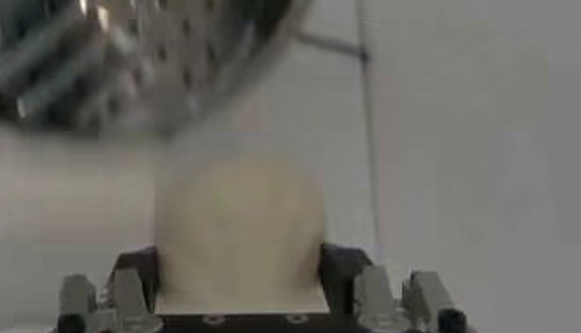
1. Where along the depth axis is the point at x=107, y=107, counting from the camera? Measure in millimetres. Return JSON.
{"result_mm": 341}
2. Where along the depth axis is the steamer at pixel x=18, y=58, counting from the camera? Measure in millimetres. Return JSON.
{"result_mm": 313}
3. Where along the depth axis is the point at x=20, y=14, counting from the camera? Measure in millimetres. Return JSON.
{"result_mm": 316}
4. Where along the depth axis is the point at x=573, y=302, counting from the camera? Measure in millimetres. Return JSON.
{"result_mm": 445}
